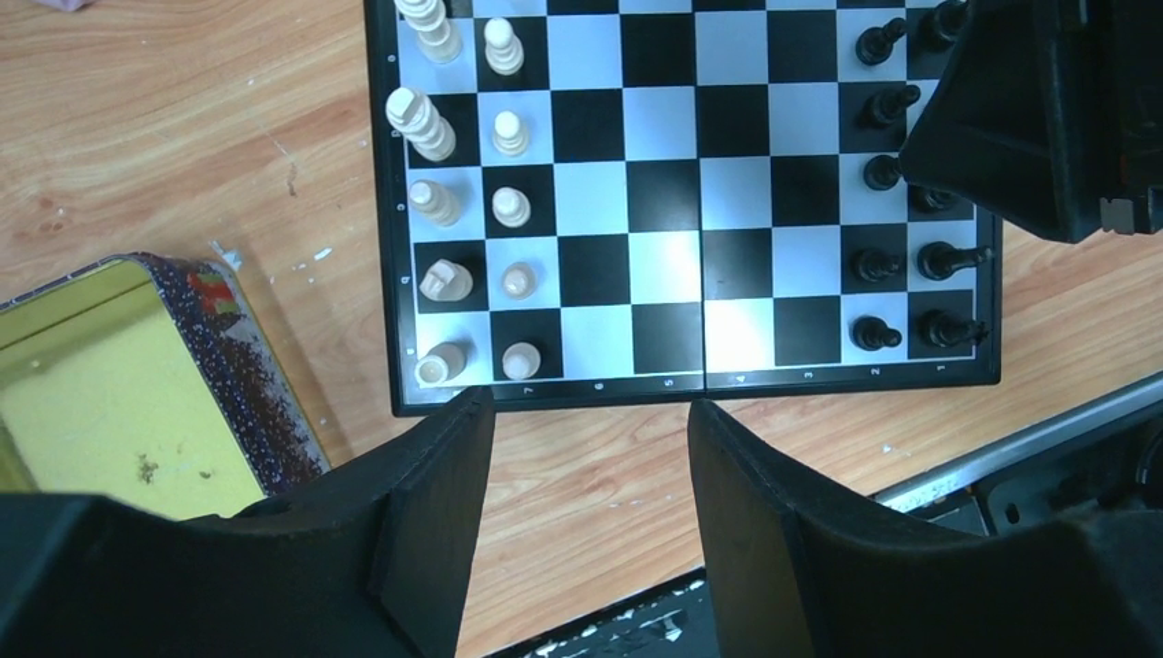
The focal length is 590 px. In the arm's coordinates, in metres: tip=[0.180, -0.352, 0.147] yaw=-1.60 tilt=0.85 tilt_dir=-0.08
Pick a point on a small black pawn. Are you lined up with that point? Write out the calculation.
Small black pawn: at (874, 336)
Where the gripper would land if lowered vertically: (576, 369)
Offset right in the picture ~ 0.134 m
Offset up in the picture ~ 0.018 m
Picture right, in the arm's axes = (cos(yaw), sin(yaw)) = (cos(-1.60), sin(-1.60)) = (-0.029, -1.000)
Picture up, in the arm's axes = (-sin(yaw), cos(yaw)) = (1.000, -0.029)
Move = offset right * picture right + offset up * picture up = 0.134 * (-0.029, -1.000) + 0.018 * (1.000, -0.029) = (0.014, -0.135) m
Target = tip + move = (0.180, -0.352) + (0.014, -0.135) = (0.194, -0.487) m
Length of the move = sqrt(0.014**2 + (-0.135)**2) = 0.136 m
Lined up (within 0.02 m)? 0.136 >= 0.02, so no
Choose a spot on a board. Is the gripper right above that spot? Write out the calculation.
Board: at (689, 102)
Where the gripper would land if lowered vertically: (576, 369)
Offset right in the picture ~ 0.048 m
Offset up in the picture ~ 0.119 m
Picture right, in the arm's axes = (cos(yaw), sin(yaw)) = (cos(-1.60), sin(-1.60)) = (-0.029, -1.000)
Picture up, in the arm's axes = (-sin(yaw), cos(yaw)) = (1.000, -0.029)
Move = offset right * picture right + offset up * picture up = 0.048 * (-0.029, -1.000) + 0.119 * (1.000, -0.029) = (0.118, -0.051) m
Target = tip + move = (0.180, -0.352) + (0.118, -0.051) = (0.298, -0.403) m
Length of the move = sqrt(0.118**2 + (-0.051)**2) = 0.129 m
Lined up (within 0.02 m)? 0.129 >= 0.02, so no
